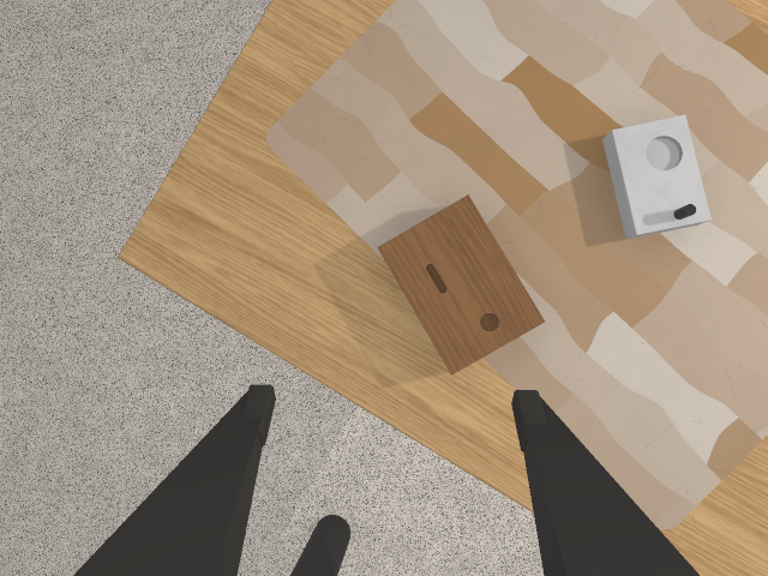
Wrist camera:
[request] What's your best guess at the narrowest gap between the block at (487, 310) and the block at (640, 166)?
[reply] 0.114 metres.
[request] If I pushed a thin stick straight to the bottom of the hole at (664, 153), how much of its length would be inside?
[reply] 0.006 metres.
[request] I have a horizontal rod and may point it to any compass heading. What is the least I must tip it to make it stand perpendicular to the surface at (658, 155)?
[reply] 90°.
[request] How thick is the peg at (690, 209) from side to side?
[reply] 0.010 metres.
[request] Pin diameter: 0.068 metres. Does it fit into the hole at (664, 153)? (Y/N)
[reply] N.
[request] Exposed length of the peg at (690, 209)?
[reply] 0.019 metres.
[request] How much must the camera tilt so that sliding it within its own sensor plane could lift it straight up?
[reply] 84°.
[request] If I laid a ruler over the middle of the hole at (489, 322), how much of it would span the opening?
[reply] 0.017 metres.
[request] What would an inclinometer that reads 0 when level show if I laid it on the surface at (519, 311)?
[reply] 0°.
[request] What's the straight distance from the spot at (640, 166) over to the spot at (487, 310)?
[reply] 0.194 metres.
